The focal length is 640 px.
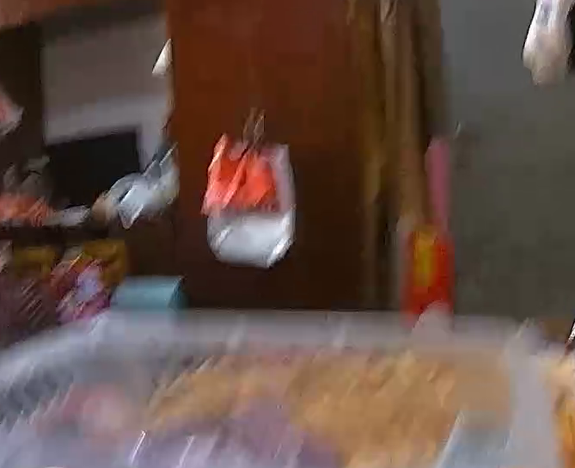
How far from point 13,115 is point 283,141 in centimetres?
158.2

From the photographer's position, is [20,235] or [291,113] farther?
[20,235]

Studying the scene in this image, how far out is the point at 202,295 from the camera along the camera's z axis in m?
2.739

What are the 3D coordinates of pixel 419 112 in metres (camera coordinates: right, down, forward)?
(0.575, -0.542, 2.747)

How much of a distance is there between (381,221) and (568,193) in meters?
0.815

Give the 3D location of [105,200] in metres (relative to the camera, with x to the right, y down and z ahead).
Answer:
(-0.857, -0.169, 2.954)

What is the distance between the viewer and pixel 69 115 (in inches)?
134.63

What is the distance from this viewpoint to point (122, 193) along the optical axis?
288.0cm

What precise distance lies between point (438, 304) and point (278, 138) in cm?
95.0

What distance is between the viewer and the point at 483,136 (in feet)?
8.591

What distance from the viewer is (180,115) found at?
2.683 metres

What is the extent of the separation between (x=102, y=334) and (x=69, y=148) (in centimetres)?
303.2

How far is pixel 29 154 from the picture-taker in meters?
3.379

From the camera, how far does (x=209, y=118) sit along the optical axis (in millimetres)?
2644

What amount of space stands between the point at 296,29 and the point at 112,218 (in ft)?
3.876

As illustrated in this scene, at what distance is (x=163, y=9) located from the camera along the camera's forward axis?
2929 mm

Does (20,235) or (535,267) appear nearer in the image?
(535,267)

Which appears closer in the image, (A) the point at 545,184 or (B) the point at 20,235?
(A) the point at 545,184

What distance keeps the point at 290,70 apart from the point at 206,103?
38.3cm

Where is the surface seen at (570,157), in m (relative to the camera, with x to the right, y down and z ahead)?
(1.186, -0.348, 2.517)

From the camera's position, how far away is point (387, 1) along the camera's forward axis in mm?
2754
